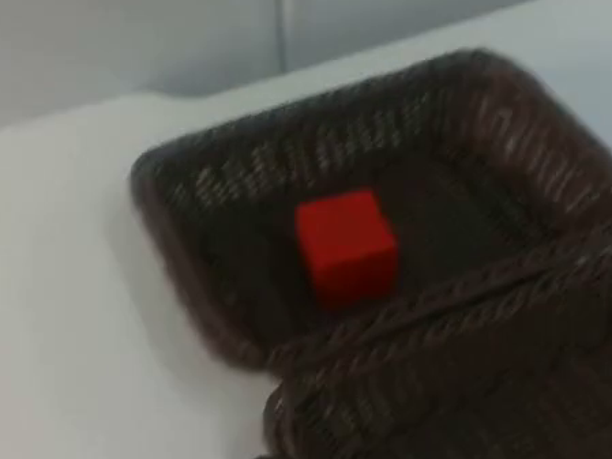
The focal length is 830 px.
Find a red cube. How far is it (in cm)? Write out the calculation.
Location: (348, 243)
Edge pixels: (334, 196), (363, 300)
Size in the image = sqrt((363 - 334)^2 + (300 - 196)^2) = 108 px
Real size ≈ 6.8 cm
Depth = focal length * real size / size in the image = 830 * 6.8 / 108 = 52.3 cm
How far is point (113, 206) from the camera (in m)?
0.61
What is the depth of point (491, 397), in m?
0.50
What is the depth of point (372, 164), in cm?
60.9
